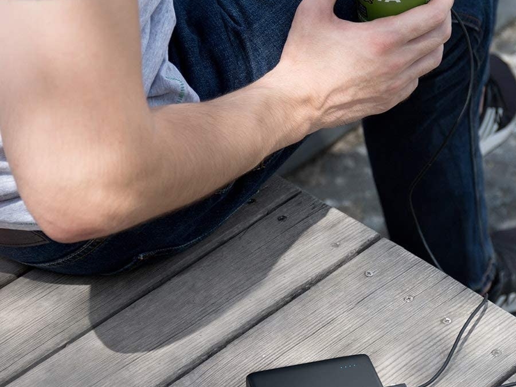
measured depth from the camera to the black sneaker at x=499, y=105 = 190.1 cm
